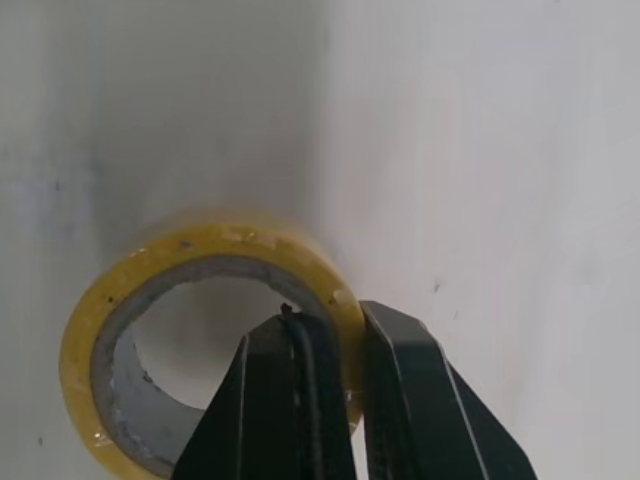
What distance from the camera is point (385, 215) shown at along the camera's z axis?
103 mm

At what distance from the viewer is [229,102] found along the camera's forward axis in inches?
3.95

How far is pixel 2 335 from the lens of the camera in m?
0.104

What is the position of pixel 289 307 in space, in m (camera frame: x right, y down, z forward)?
(-0.006, 0.012, 0.103)

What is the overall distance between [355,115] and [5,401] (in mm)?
84

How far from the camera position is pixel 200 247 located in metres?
0.093

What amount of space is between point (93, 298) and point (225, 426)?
38 mm

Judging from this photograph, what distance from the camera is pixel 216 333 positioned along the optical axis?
107 mm

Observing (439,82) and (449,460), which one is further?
(439,82)

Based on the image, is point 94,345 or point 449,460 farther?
point 94,345

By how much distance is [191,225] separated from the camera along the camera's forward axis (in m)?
0.099

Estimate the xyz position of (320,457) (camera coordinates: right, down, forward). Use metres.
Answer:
(0.000, 0.024, 0.064)

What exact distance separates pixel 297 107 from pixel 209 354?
0.157 feet

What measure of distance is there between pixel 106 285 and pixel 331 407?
0.044 m

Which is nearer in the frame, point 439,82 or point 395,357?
point 395,357

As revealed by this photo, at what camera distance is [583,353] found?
110 mm

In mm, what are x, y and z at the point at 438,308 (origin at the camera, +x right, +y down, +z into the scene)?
(21, 13, 106)

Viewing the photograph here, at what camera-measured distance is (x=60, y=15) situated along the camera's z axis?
0.098m

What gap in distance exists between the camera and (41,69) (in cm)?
10.0

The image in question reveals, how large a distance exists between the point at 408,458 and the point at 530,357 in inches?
2.17
